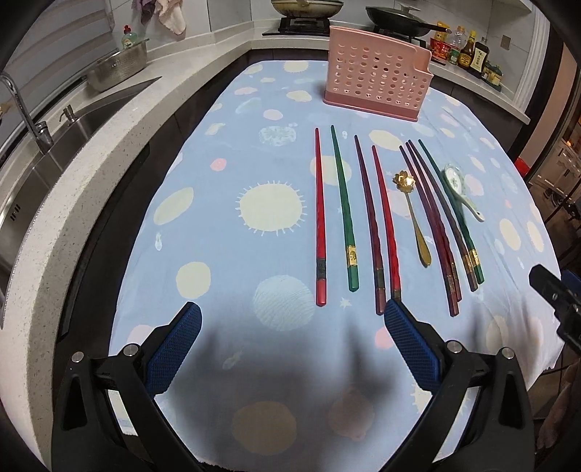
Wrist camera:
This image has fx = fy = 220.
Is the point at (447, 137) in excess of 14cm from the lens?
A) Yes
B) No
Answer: A) Yes
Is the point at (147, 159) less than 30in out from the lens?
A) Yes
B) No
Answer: A) Yes
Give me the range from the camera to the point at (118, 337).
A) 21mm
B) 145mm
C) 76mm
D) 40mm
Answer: B) 145mm
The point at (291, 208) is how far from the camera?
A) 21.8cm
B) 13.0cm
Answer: A) 21.8cm
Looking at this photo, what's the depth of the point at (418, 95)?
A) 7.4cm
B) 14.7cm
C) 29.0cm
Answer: C) 29.0cm
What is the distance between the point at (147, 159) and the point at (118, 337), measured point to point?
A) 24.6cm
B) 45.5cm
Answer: A) 24.6cm
